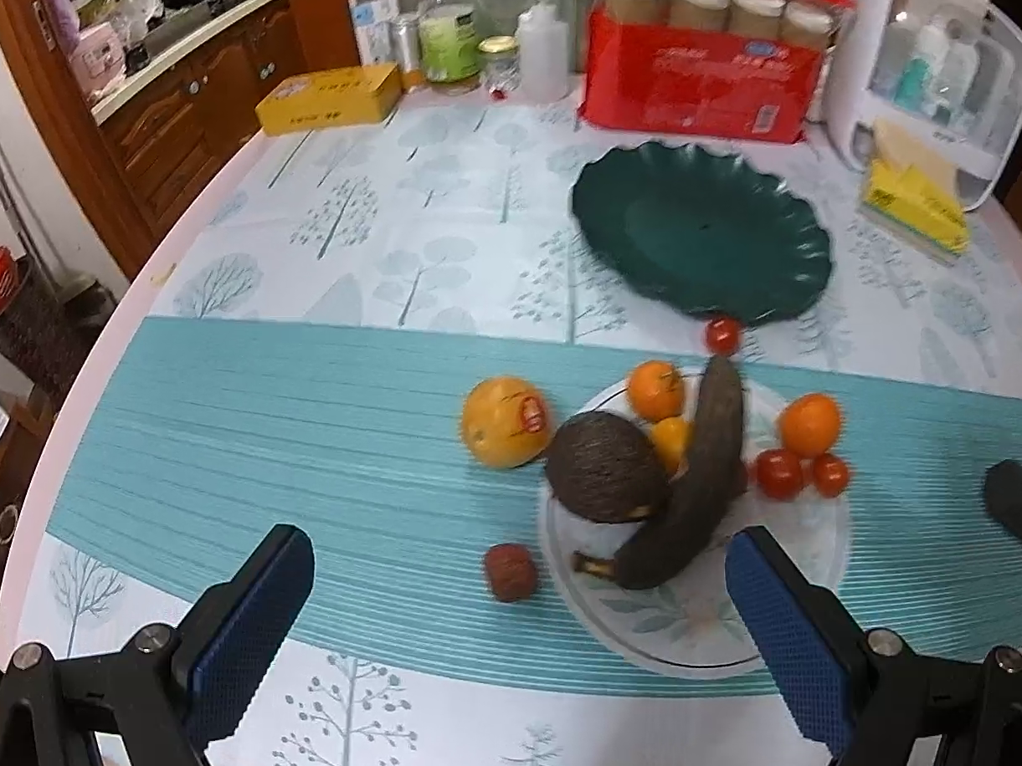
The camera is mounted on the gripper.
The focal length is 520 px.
the avocado at [602, 468] how wide
[A] 4 inches [B] 1 inch [C] 7 inches [D] 2 inches
D

Camera distance of the dark green dish at [700, 230]?
[A] 67 inches [B] 17 inches [C] 33 inches [D] 135 inches
B

